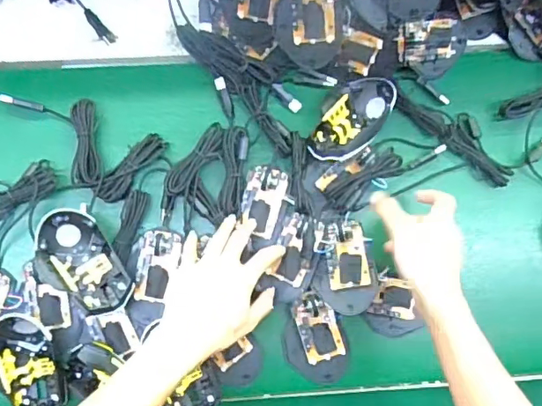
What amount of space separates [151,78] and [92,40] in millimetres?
79

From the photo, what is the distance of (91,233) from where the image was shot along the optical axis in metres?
0.557

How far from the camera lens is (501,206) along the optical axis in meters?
0.625

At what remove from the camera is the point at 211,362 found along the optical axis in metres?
0.557

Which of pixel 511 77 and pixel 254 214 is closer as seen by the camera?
pixel 254 214

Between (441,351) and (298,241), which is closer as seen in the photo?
(441,351)

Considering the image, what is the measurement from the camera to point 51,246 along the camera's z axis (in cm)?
53.0

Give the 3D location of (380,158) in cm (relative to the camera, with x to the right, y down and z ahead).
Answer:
(12.6, -5.0, 59.4)

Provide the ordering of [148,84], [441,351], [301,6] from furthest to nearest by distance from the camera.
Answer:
[148,84] > [301,6] > [441,351]

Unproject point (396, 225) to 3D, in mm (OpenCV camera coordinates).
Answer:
(122, 22, 501)

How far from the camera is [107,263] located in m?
0.551

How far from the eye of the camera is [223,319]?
18.44 inches

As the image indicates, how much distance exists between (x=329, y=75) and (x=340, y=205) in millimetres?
155

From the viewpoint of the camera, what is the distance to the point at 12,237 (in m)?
0.561

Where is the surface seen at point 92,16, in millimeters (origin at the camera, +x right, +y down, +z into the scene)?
(-206, -215, 588)

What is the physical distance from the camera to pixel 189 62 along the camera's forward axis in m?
0.607

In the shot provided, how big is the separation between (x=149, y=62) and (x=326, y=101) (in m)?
0.216

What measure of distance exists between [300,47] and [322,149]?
11.5 cm

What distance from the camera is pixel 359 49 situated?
1.924 feet

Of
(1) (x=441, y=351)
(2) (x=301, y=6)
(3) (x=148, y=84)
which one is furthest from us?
(3) (x=148, y=84)

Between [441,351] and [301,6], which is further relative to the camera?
[301,6]

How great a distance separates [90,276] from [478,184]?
1.525 feet

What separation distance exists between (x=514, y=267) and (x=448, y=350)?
0.246 m
